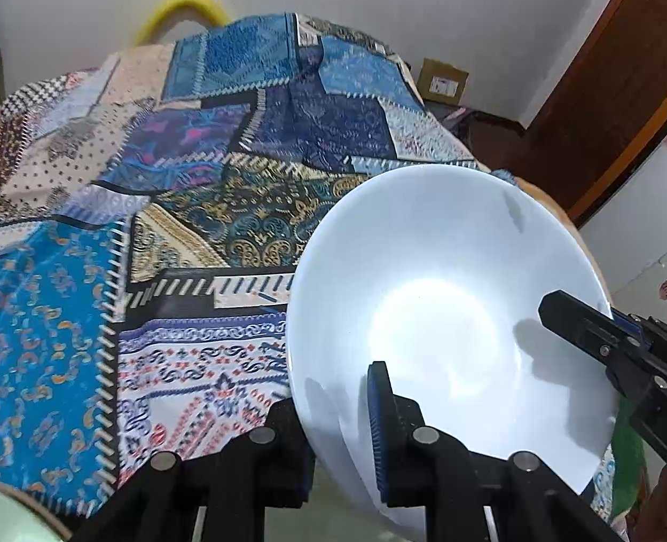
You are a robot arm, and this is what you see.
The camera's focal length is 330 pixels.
Question: Between point (124, 362) and point (437, 311), what's closest to the camera?
Answer: Point (437, 311).

Question: please estimate depth for point (330, 281)
Answer: 11.3 cm.

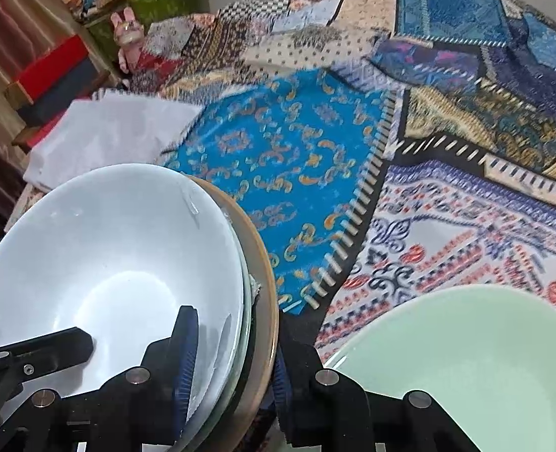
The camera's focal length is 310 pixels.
Question: Between point (441, 382) and point (402, 44), what's closest to the camera?
Answer: Point (441, 382).

Question: please estimate depth for point (200, 411)
Answer: 7.5 cm.

